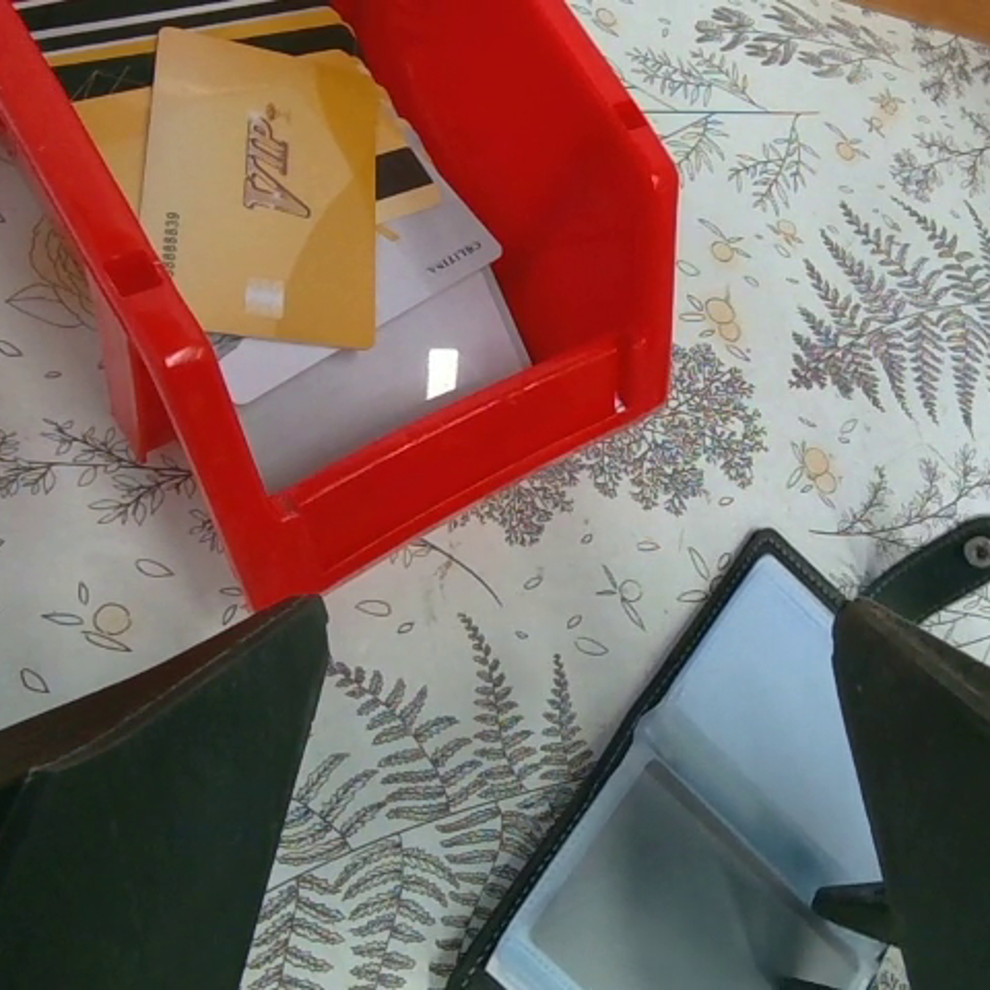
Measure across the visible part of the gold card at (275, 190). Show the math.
Physical span ≈ 5.3 cm
Endpoints: (145, 176), (375, 201)
Apparent span = √((375 − 145)² + (201 − 176)²) = 231 px
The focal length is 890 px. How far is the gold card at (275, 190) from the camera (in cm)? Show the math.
Depth = focal length × physical span / apparent span = 890 × 5.3 / 231 = 20.4 cm
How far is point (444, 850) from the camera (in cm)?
21.3
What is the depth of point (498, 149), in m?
0.231
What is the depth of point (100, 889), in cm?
8.1
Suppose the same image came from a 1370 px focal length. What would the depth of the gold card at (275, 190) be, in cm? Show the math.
Depth = focal length × physical span / apparent span = 1370 × 5.3 / 231 = 31.4 cm
